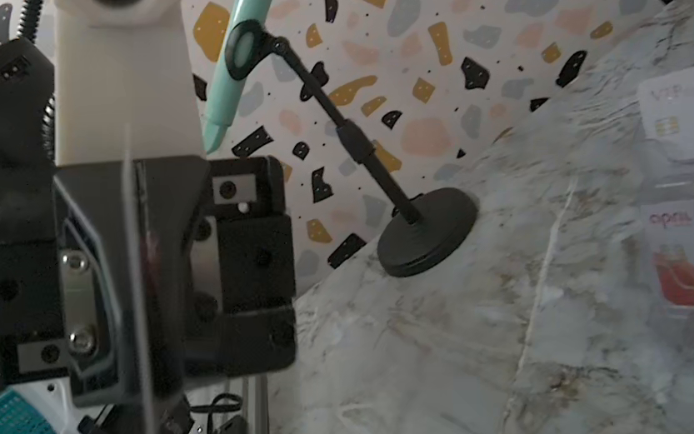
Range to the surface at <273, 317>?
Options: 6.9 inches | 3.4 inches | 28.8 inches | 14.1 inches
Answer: 6.9 inches
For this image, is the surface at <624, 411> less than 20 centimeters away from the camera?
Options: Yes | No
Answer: No
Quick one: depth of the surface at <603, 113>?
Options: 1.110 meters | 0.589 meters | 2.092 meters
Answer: 0.589 meters
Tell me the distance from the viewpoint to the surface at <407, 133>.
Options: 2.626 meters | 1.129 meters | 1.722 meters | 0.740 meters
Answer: 0.740 meters
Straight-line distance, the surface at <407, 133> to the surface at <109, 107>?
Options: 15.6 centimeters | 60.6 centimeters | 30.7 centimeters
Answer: 60.6 centimeters
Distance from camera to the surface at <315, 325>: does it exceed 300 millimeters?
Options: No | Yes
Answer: Yes
